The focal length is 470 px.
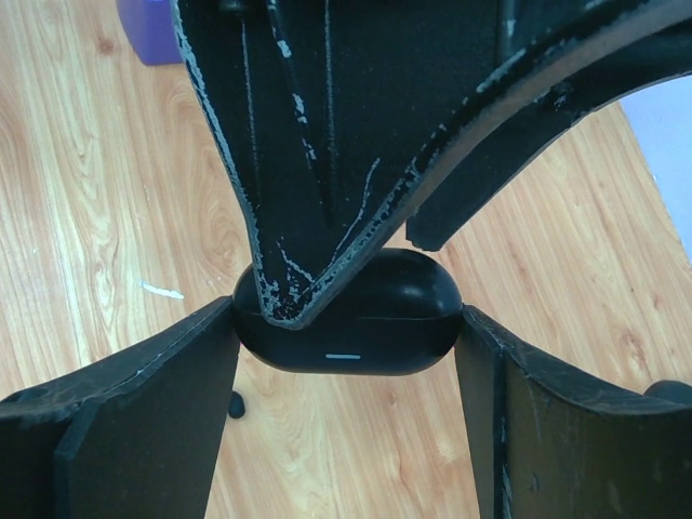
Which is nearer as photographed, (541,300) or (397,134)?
(397,134)

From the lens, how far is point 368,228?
0.09 meters

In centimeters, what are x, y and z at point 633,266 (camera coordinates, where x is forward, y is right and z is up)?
(52.0, 33.2, -0.8)

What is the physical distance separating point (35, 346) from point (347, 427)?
22.7 centimetres

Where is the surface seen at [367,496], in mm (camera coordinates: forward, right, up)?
(357, 17, -183)

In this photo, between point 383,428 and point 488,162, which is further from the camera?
point 383,428

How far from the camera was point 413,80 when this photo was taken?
75 mm

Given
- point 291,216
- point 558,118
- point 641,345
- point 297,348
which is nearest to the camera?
point 291,216

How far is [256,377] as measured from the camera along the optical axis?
35.4 centimetres

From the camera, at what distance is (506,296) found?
450 mm

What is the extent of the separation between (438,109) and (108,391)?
2.86 inches

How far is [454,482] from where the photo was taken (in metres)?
0.38

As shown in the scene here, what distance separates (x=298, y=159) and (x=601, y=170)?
56.0 cm

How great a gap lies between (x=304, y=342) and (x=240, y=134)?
0.196 feet

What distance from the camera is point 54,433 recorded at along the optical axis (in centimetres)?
6.4

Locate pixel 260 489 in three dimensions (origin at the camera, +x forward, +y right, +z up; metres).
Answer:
(0.334, -0.061, -0.164)

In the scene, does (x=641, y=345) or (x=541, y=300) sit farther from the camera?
(x=641, y=345)

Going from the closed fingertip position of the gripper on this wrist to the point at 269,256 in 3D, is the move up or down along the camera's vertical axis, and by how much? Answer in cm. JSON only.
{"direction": "up", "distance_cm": 1.8}

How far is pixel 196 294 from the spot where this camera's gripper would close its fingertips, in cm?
23.6

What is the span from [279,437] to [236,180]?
29.0 centimetres

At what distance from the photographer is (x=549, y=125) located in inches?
6.01

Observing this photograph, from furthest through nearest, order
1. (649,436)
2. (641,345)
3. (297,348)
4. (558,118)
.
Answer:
1. (641,345)
2. (558,118)
3. (297,348)
4. (649,436)

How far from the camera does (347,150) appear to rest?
87 mm

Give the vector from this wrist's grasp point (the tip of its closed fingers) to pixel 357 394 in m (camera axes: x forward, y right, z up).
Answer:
(0.227, 0.009, -0.092)

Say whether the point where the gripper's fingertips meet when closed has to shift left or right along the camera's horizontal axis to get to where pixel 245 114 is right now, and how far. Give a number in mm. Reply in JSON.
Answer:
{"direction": "left", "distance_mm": 20}

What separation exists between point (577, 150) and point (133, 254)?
49.1cm

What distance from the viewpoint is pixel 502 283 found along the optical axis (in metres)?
0.45
